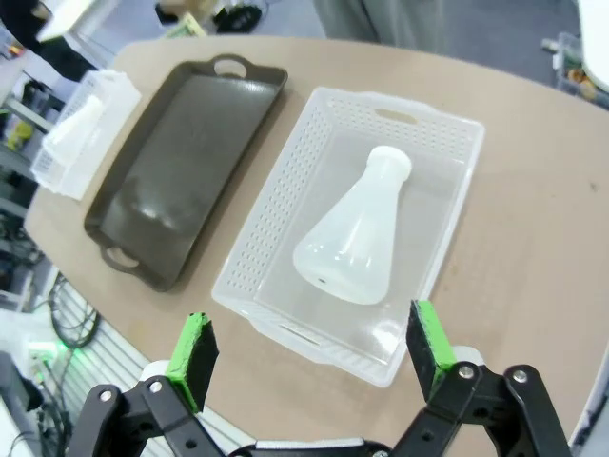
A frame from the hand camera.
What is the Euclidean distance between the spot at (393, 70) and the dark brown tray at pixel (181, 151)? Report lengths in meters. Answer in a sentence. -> The 3D distance between the spot at (393, 70) and the dark brown tray at pixel (181, 151) comes to 0.376 meters.
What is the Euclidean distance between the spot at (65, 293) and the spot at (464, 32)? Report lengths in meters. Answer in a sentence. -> The 3D distance between the spot at (65, 293) and the spot at (464, 32) comes to 2.122 meters.
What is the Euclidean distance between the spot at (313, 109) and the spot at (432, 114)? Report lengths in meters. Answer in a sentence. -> The 3D distance between the spot at (313, 109) and the spot at (432, 114) comes to 0.148 meters.
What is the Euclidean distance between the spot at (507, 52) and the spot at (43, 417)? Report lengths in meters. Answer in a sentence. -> The 3D distance between the spot at (507, 52) and the spot at (43, 417) comes to 2.430 meters.
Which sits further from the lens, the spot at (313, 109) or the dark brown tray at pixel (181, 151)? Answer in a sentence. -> Of the dark brown tray at pixel (181, 151) and the spot at (313, 109), the one farther from the camera is the dark brown tray at pixel (181, 151).
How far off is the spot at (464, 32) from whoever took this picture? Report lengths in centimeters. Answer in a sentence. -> In camera coordinates, the spot at (464, 32) has a depth of 151.2 centimeters.
